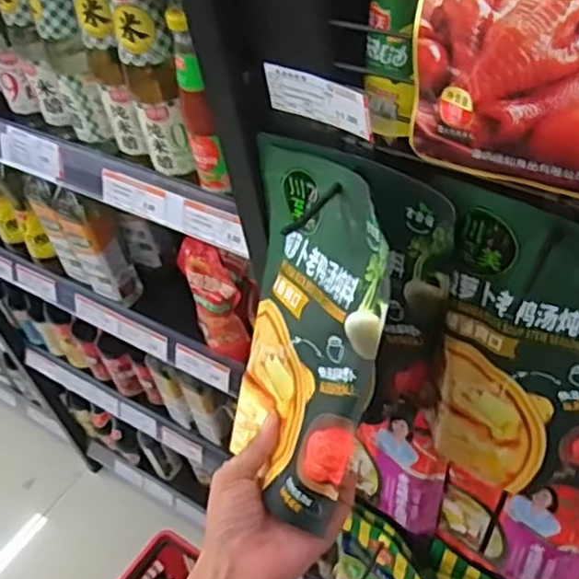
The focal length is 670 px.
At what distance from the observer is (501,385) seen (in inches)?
19.89

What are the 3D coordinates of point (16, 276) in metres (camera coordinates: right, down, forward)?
(-0.441, -0.023, 1.125)

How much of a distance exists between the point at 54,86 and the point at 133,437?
3.028ft

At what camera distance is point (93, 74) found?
26.24 inches

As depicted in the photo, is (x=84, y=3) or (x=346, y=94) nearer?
(x=346, y=94)

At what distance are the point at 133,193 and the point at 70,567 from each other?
1.317 metres

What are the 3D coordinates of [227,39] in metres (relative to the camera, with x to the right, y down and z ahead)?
(-0.043, -0.177, 0.468)

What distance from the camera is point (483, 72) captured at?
1.005 feet

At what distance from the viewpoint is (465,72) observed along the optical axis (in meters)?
0.315

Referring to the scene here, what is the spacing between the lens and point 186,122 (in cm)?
61.1

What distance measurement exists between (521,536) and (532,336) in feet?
1.027

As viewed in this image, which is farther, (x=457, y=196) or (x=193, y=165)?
(x=193, y=165)

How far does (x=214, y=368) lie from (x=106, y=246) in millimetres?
221

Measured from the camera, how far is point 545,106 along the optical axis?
0.299 m

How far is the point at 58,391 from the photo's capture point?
1548 mm

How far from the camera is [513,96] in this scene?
30.4cm

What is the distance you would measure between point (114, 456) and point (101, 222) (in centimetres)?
83.5

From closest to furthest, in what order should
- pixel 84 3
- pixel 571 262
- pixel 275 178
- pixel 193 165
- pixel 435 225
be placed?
pixel 571 262, pixel 435 225, pixel 275 178, pixel 84 3, pixel 193 165

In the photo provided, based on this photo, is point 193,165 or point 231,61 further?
point 193,165

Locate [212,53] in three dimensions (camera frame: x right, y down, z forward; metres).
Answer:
(-0.056, -0.171, 0.482)

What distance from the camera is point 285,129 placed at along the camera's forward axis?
51.5 cm

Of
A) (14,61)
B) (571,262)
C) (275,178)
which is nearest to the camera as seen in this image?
(571,262)

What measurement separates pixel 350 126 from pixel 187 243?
15.34 inches
